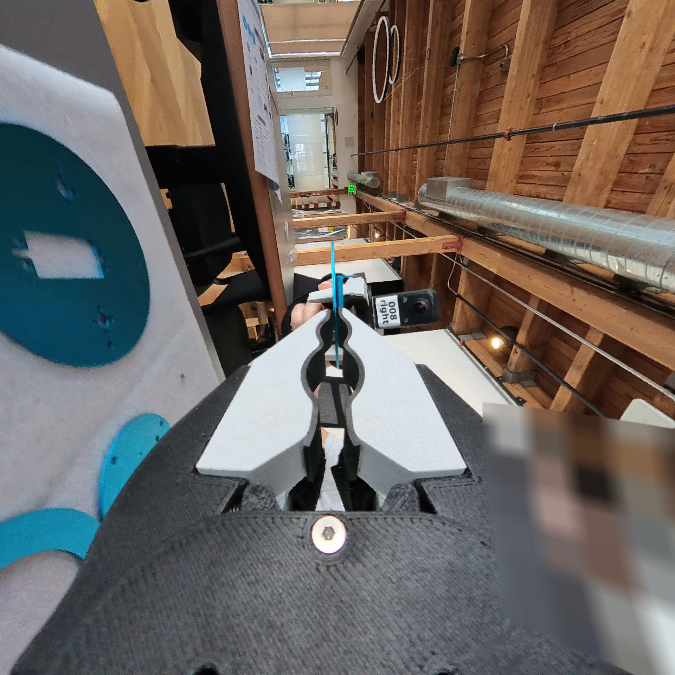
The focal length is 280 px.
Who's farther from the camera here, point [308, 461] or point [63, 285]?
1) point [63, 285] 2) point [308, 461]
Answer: 1
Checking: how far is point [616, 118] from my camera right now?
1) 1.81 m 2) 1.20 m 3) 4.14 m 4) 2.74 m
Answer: 1
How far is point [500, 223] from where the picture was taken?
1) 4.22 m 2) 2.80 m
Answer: 2
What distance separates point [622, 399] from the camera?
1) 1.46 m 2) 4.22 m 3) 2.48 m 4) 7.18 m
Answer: 3
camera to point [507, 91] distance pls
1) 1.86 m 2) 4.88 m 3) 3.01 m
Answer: 3
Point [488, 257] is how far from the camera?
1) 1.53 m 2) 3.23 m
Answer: 2
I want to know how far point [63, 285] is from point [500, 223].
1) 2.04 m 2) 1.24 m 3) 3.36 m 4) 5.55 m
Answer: 3
